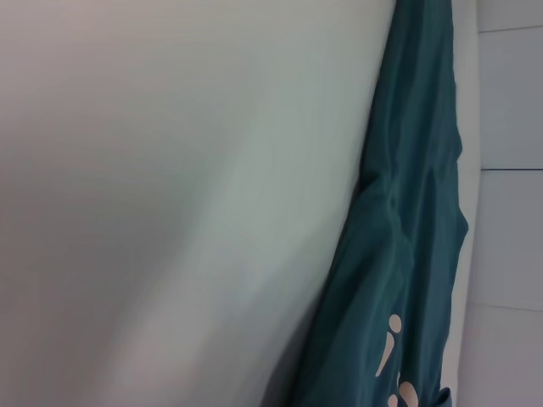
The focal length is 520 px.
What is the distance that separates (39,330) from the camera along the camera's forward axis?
106 mm

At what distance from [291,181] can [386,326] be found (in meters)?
0.18

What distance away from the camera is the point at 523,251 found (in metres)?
1.16

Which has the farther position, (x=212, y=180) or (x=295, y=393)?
(x=295, y=393)

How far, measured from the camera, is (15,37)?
0.319ft

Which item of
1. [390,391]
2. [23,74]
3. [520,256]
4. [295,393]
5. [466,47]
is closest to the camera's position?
[23,74]

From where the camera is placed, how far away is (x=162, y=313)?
5.59 inches

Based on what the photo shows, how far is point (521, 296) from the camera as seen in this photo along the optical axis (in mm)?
1093

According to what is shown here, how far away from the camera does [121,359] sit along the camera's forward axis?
128 mm

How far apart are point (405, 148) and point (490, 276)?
0.84 meters

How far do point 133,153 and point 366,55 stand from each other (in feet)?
0.74

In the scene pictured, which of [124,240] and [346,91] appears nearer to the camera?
[124,240]

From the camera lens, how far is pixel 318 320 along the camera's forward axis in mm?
245

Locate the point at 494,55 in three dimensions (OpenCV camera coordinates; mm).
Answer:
(480, -320, 1098)

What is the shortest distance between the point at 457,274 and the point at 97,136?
88.7 cm

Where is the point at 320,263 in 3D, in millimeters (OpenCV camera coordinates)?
(27, 28, 255)

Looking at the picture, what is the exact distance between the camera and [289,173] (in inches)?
8.53
